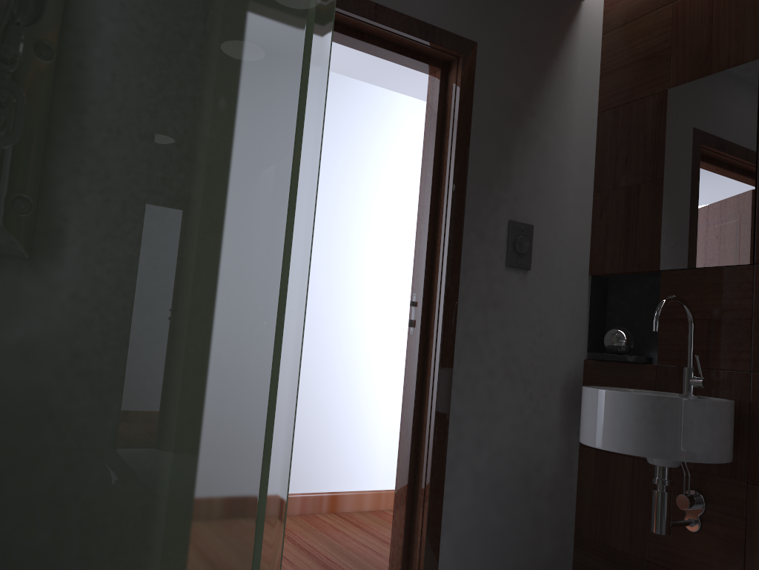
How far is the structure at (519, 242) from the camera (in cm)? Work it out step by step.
Opposite edges: (521, 222), (518, 268)
True size: about 16.3 cm
Size in pixels = sqrt((521 - 518)^2 + (268 - 222)^2) = 46 px
Focal length: about 660 px
Distance = focal length * true size / size in pixels = 660 * 16.3 / 46 = 233.9 cm
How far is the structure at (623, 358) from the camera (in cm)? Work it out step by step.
Opposite edges: (586, 355), (652, 360)
True size: about 23.4 cm
Size in pixels = sqrt((652 - 586)^2 + (360 - 355)^2) = 66 px
Distance = focal length * true size / size in pixels = 660 * 23.4 / 66 = 234.0 cm
